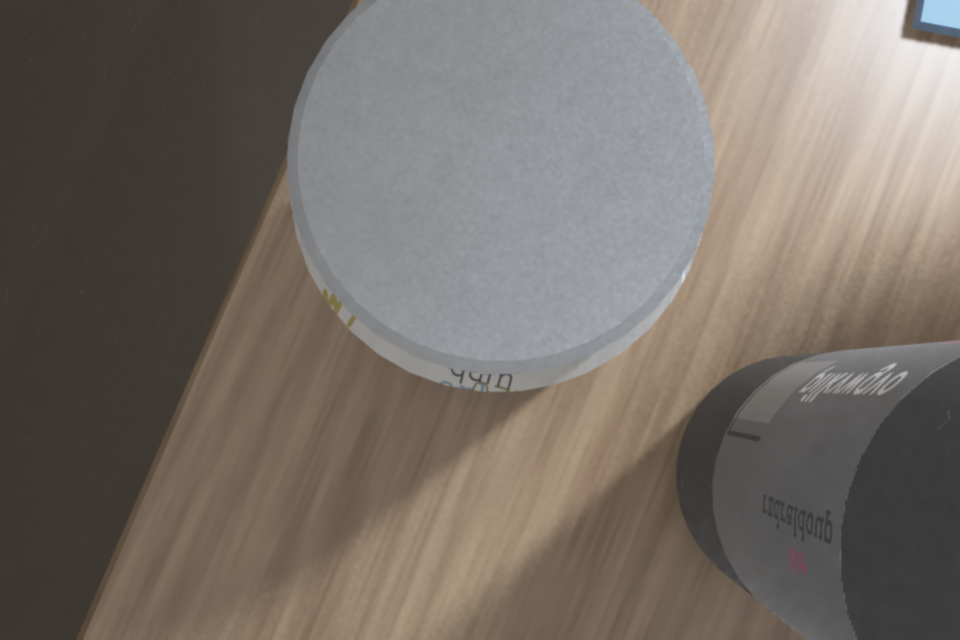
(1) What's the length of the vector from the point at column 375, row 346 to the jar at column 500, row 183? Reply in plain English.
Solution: 38 millimetres
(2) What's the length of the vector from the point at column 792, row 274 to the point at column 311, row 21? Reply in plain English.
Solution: 639 millimetres
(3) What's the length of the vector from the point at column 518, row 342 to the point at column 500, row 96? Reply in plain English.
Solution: 38 millimetres
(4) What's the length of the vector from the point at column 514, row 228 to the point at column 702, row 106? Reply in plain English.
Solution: 35 millimetres
